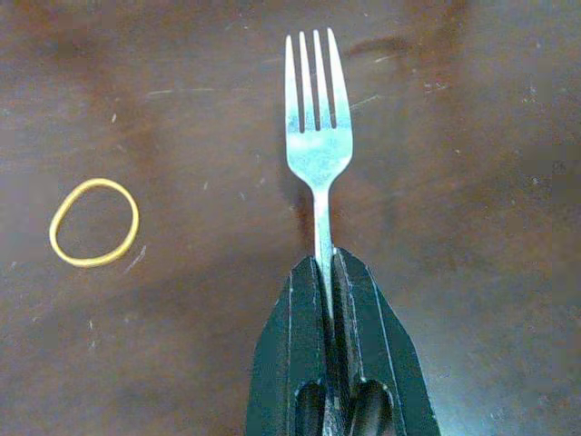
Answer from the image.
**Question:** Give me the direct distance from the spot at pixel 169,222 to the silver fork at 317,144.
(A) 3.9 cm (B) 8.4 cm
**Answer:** B

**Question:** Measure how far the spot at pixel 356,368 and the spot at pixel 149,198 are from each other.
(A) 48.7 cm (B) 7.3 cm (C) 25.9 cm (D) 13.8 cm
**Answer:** D

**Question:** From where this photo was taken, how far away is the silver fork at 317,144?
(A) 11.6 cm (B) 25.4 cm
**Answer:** A

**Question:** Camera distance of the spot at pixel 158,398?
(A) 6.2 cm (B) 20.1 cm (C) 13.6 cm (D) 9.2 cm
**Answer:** C

